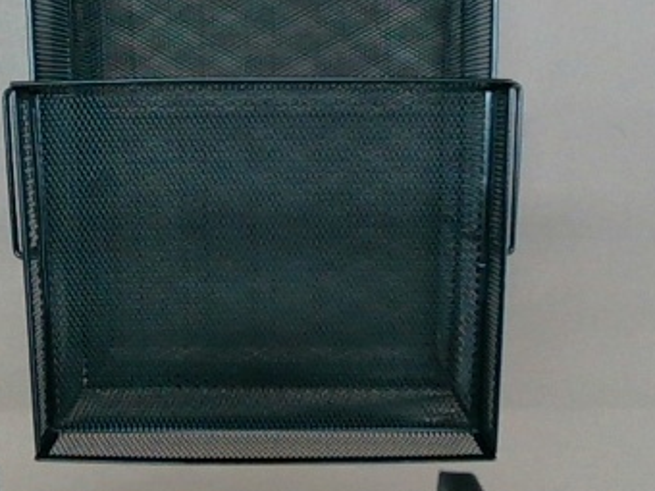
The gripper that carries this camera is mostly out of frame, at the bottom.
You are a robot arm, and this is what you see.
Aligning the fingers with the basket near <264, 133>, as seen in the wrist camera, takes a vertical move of 7.4 centimetres up.
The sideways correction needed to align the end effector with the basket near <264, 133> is 0.9 centimetres right.
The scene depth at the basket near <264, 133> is 51.8 centimetres.
